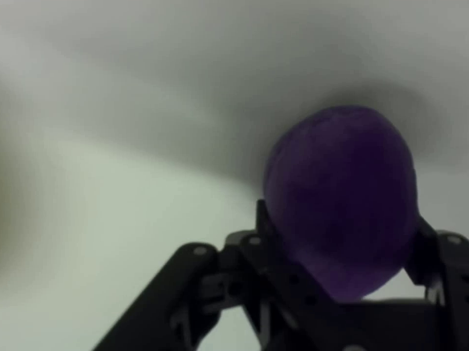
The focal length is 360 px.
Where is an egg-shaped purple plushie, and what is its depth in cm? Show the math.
Location: (341, 176)
Edge pixels: (300, 122), (394, 274)
Size in pixels = sqrt((394 - 300)^2 + (274 - 122)^2) = 179 px
Real size: about 6.9 cm
Distance = focal length * real size / size in pixels = 360 * 6.9 / 179 = 13.9 cm
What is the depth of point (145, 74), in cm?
14.9
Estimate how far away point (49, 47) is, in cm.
14.1
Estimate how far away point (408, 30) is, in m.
0.151
